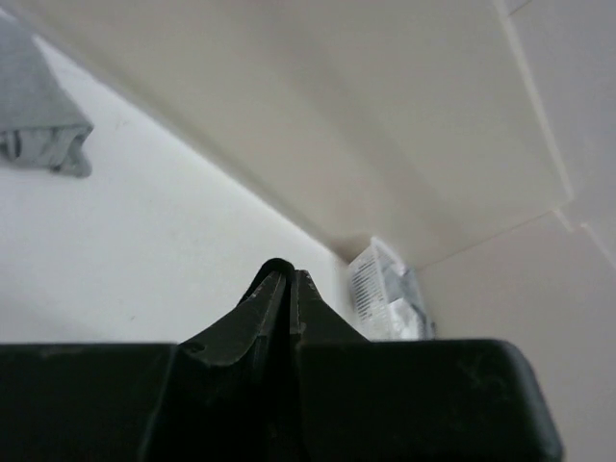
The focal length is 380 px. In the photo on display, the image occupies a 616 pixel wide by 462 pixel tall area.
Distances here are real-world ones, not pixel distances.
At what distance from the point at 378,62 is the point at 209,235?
406 millimetres

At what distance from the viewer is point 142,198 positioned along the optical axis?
55.0 centimetres

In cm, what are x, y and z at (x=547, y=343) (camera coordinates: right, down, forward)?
(54.2, 23.5, 81.6)

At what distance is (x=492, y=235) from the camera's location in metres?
1.005

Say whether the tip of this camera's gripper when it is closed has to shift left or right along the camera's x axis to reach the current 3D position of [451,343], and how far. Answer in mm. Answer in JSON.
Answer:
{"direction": "right", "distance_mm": 18}

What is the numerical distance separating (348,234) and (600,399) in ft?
2.016

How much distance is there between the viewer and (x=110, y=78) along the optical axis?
0.608 m

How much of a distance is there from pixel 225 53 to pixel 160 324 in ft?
1.413

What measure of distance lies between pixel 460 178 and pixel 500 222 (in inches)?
8.74

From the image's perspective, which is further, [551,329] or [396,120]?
[551,329]

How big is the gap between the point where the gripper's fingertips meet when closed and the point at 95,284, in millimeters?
373

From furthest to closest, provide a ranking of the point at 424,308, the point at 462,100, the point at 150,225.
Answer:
1. the point at 424,308
2. the point at 462,100
3. the point at 150,225

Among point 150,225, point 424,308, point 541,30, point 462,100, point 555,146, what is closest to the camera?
point 150,225

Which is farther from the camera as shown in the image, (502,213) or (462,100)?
(502,213)

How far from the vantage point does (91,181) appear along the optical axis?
1.619ft

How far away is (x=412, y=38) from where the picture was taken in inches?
23.49

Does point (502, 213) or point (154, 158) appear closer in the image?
point (154, 158)

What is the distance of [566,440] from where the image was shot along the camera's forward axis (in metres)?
0.721

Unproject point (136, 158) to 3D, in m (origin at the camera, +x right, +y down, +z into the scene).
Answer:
(-0.254, -0.120, 0.576)

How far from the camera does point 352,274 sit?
3.220 feet

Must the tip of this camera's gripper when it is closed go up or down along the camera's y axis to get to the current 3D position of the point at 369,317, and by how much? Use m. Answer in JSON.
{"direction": "down", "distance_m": 0.175}

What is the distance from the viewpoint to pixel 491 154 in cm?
79.0

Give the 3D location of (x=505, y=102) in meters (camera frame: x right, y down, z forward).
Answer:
(0.384, -0.251, 0.696)

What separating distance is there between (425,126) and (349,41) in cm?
23.2

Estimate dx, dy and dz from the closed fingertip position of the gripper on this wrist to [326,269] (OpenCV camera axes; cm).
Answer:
(6.7, 6.2, 76.0)

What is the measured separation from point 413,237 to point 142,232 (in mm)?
705

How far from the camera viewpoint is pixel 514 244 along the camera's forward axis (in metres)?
0.959
